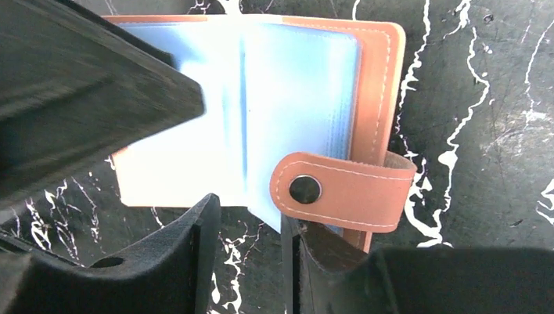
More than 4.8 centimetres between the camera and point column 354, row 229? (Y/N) Y
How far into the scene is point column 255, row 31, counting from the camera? 13.7 centimetres
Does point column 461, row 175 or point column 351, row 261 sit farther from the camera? point column 461, row 175
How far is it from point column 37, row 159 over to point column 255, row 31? 9.0 centimetres
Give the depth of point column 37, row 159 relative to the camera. 9.8 centimetres
